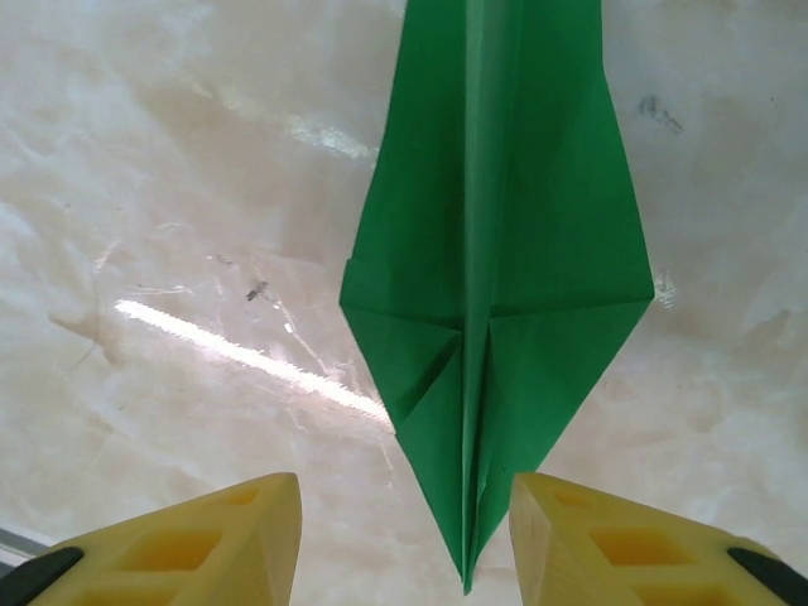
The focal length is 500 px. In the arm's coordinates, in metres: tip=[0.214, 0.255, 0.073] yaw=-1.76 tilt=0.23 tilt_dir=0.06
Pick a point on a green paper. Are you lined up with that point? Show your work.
Green paper: pixel (498, 284)
Where the gripper would land: (417, 372)
Error right in the picture ≈ 0.021 m
Error up in the picture ≈ 0.033 m
Picture right, in the arm's axes = (cos(yaw), sin(yaw)) = (cos(-1.76), sin(-1.76)) = (-0.188, -0.982)
Picture up, in the arm's axes = (-sin(yaw), cos(yaw)) = (0.982, -0.188)
Move = error right * picture right + error up * picture up = 0.021 * (-0.188, -0.982) + 0.033 * (0.982, -0.188) = (0.028, -0.027) m
Target = tip + move = (0.214, 0.255) + (0.028, -0.027) = (0.242, 0.228) m
Distance to move = sqrt(0.028^2 + (-0.027)^2) = 0.039 m
Lined up (within 0.02 m)? 0.039 >= 0.02, so no
